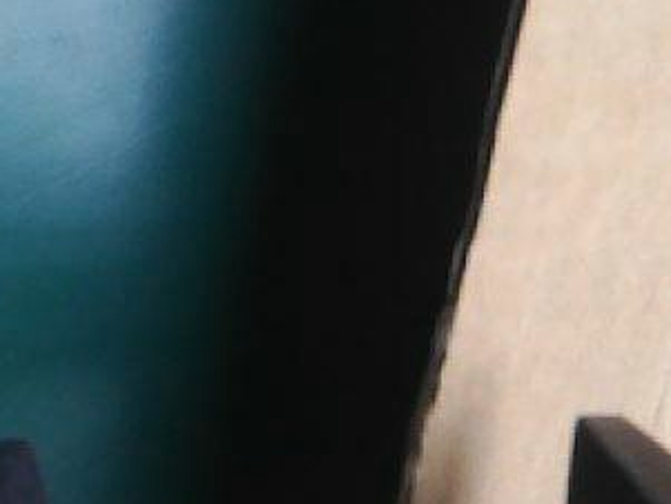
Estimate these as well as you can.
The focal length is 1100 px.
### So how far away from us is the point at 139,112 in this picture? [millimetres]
around 130 mm

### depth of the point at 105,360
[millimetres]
around 138 mm

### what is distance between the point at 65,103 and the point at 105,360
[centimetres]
around 3.3 cm

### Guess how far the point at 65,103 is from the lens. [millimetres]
around 125 mm

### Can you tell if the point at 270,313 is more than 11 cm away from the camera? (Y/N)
Y

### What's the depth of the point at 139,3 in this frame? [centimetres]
around 12.6 cm

